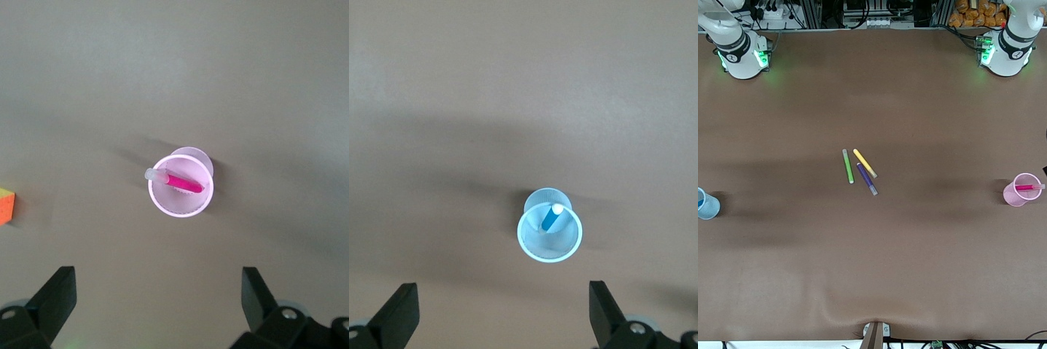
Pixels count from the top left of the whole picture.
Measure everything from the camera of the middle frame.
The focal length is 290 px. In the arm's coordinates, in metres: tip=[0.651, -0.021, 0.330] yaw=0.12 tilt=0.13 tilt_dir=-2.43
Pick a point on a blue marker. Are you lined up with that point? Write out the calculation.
Blue marker: pixel (551, 216)
Where the gripper would land: (535, 180)
Offset right in the picture ≈ 0.027 m
Offset up in the picture ≈ -0.036 m
Picture right, in the arm's axes = (cos(yaw), sin(yaw)) = (cos(0.12), sin(0.12)) = (0.993, 0.120)
Picture up, in the arm's axes = (-sin(yaw), cos(yaw)) = (-0.120, 0.993)
Move = offset right · picture right + offset up · picture up = 0.027 · (0.993, 0.120) + (-0.036) · (-0.120, 0.993) = (0.031, -0.033) m
Target = tip + move = (0.651, -0.021) + (0.031, -0.033) = (0.682, -0.054) m
Distance to move = √(0.031² + (-0.033)²) = 0.045 m
Lined up (within 0.02 m)? 0.045 ≥ 0.02, so no
